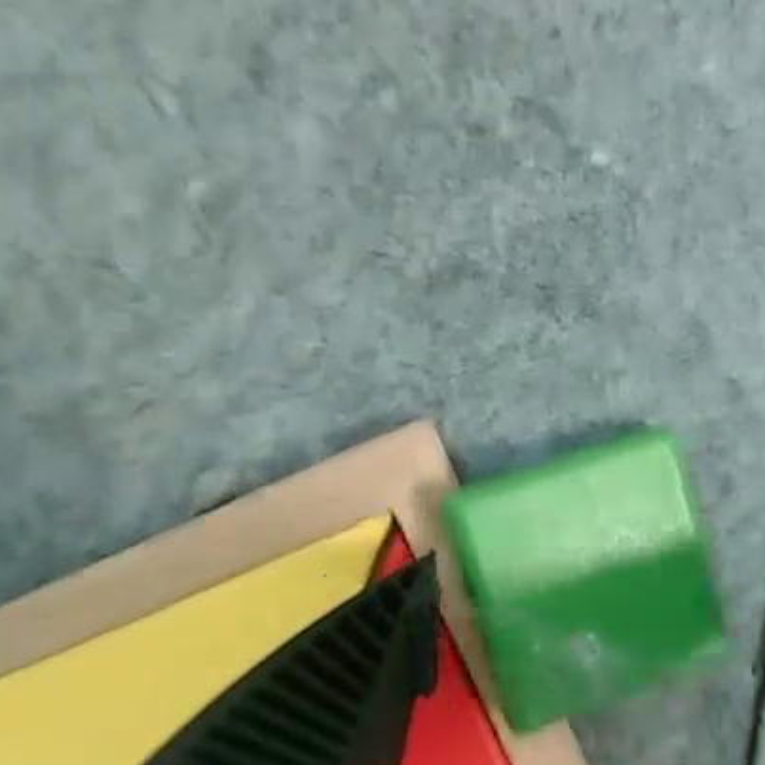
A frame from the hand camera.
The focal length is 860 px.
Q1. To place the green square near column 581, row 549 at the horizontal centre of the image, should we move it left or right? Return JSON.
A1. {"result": "left"}

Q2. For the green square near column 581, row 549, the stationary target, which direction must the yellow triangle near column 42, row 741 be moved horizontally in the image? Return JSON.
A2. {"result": "right"}

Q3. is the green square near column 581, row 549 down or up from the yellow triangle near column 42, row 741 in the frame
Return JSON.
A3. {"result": "up"}

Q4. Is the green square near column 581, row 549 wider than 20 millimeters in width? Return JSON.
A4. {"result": true}

